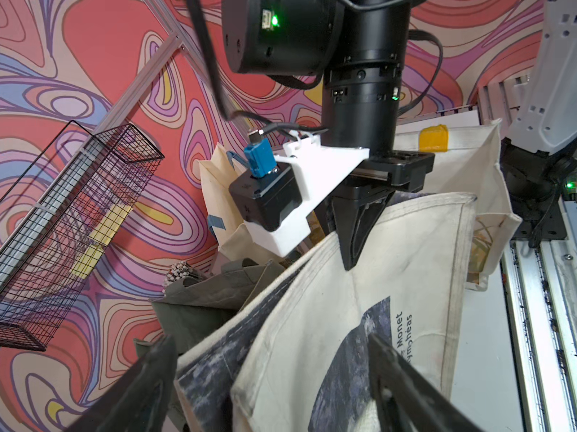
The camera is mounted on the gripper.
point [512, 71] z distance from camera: 0.628m
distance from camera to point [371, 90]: 0.172m
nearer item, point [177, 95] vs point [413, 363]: point [413, 363]
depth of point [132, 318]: 0.601m
